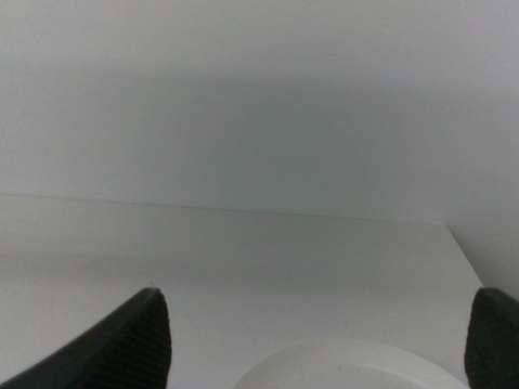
<question>Estimate how far the white bowl @ [338, 366] sits to the left or right of the gripper tips.</question>
<answer>Right by 2.8cm.</answer>
<question>How far to go forward till I'm level with the white bowl @ [338, 366]?</question>
<answer>About 21.6cm.</answer>
<question>Please tell me how far I should go up or down in the gripper's frame to center on the white bowl @ [338, 366].</question>
<answer>Down by 19.1cm.</answer>
